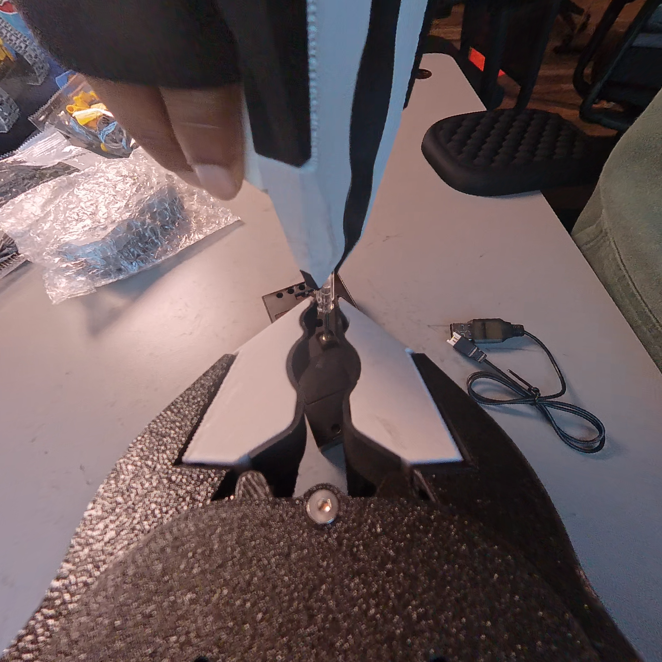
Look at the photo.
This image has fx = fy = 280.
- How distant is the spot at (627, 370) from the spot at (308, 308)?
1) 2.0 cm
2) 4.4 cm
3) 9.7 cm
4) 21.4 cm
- 4) 21.4 cm
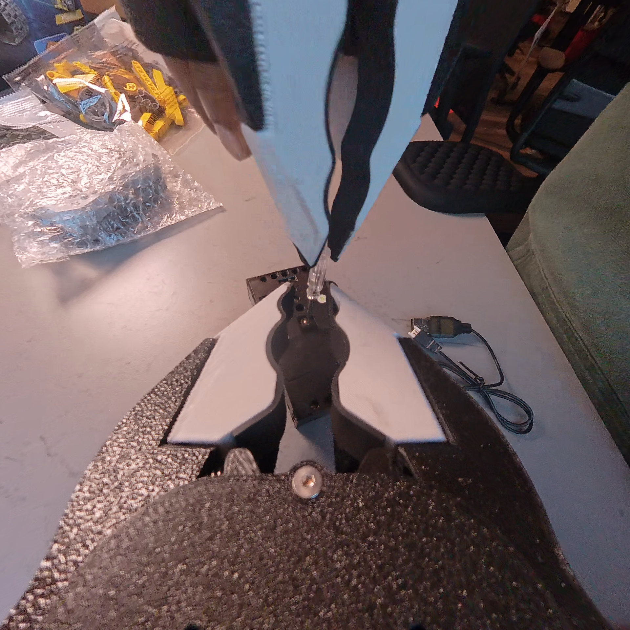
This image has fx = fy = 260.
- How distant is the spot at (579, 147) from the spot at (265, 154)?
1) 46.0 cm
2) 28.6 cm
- 2) 28.6 cm
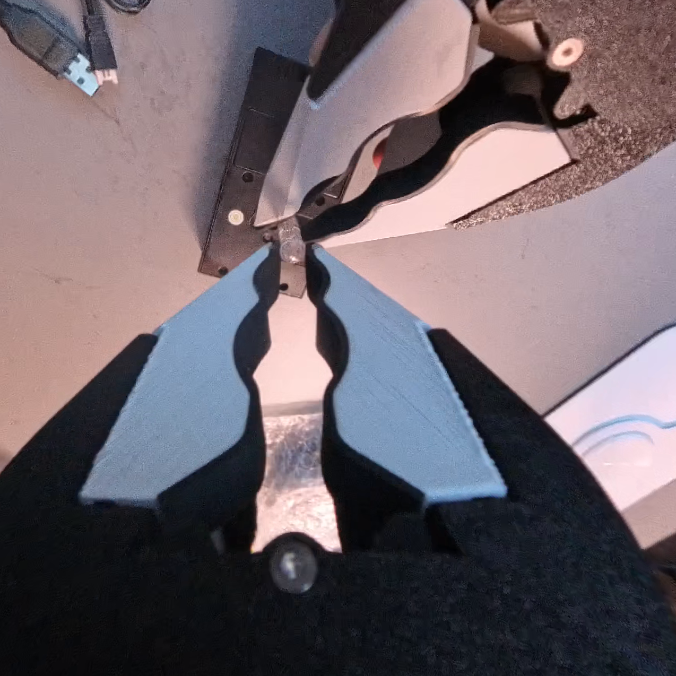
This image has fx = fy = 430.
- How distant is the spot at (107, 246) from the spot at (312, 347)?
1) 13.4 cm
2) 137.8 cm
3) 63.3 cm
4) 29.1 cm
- 1) 13.4 cm
